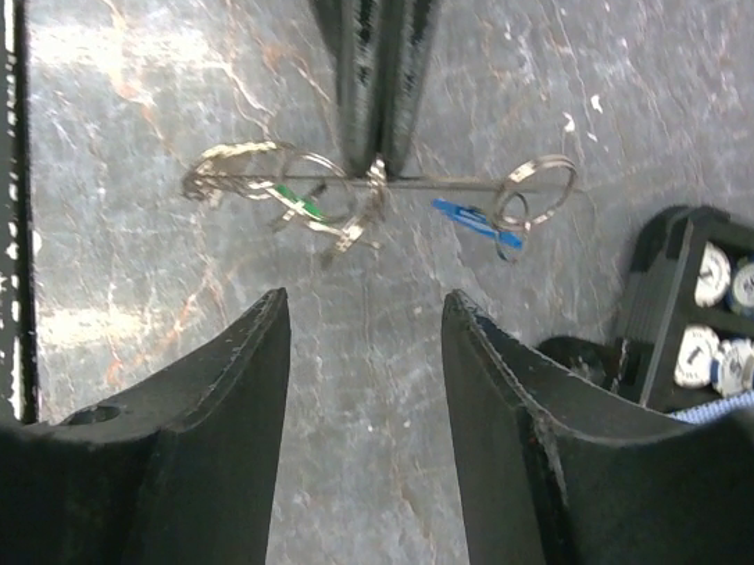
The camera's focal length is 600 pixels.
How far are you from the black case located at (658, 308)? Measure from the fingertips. 27.2 cm.
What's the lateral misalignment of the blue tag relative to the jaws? 6.3 cm right.
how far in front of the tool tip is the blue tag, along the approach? 17.0 cm.
